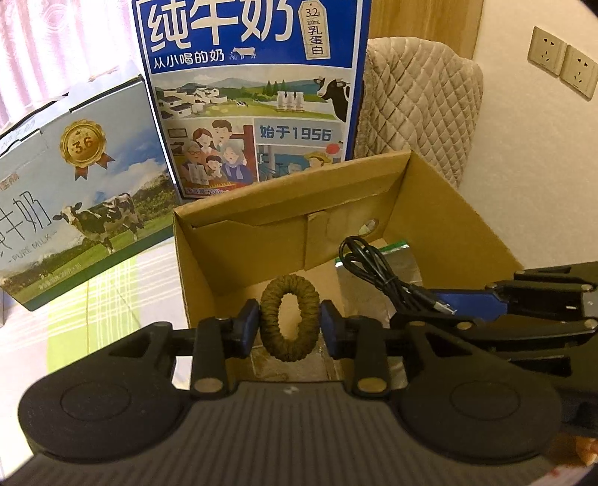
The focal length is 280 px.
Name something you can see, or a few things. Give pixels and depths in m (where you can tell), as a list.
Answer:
- light-blue milk carton (75, 186): 0.209 m
- open cardboard box (239, 243): 0.233 m
- coiled black USB cable (373, 269)
- tall blue milk carton (254, 93): 0.251 m
- silver foil pouch (404, 261): 0.255 m
- brown braided ring (289, 351)

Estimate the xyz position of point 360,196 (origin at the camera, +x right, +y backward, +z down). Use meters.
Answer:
(0.061, -0.241, -0.038)

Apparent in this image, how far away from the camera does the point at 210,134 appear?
0.957ft

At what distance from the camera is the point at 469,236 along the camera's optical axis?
196mm

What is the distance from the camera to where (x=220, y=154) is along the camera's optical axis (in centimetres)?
31.4

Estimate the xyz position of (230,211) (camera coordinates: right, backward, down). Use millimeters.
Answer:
(-45, -201, -20)

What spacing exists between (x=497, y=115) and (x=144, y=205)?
2.399 ft

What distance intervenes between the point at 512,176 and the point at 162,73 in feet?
2.393

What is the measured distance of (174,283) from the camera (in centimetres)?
29.4

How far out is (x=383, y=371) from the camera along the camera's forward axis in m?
0.066

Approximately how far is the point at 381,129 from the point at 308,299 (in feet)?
1.241

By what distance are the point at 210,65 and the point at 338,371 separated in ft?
1.007

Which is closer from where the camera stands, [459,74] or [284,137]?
[284,137]

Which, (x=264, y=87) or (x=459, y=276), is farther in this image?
(x=264, y=87)

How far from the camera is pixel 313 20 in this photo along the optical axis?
7.39 inches

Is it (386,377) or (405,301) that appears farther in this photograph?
(405,301)

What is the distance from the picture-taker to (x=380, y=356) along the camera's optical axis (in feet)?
0.247

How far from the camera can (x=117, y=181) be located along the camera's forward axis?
23.8 cm
